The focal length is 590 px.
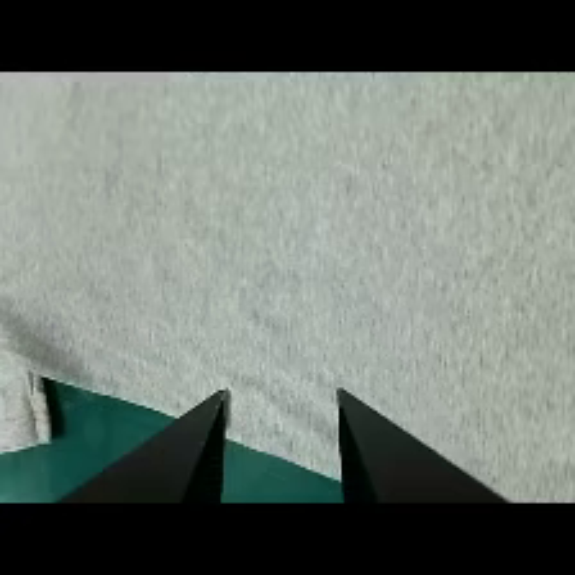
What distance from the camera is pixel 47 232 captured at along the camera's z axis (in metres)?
0.373

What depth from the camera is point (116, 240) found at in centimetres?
35.2

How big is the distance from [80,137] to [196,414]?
0.258 m

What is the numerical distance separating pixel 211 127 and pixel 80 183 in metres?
0.093

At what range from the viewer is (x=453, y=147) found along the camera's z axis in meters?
0.272

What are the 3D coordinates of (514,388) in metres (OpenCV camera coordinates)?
(0.125, 0.033, 0.278)

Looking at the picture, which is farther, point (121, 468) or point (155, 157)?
point (155, 157)

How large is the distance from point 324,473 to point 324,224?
138 mm

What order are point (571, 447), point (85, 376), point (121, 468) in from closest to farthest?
point (121, 468) → point (571, 447) → point (85, 376)

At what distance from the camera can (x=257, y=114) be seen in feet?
1.015

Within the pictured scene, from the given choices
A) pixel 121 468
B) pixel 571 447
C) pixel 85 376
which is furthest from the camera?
pixel 85 376

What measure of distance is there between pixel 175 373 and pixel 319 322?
96mm

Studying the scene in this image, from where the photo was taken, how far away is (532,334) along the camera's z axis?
27.2 cm

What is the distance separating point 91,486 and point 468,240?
0.224 m

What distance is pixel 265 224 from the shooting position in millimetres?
314

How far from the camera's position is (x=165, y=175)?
0.332 m

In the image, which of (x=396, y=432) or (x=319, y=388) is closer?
(x=396, y=432)

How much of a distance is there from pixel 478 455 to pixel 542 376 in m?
0.049

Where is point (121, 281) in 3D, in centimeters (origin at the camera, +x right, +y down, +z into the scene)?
(-7.7, -2.3, 35.5)

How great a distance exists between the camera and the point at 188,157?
1.067 ft

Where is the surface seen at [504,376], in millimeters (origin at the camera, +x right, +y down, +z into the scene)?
(121, 27, 279)

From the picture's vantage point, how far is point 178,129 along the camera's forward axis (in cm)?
32.5

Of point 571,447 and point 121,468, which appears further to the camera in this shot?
point 571,447
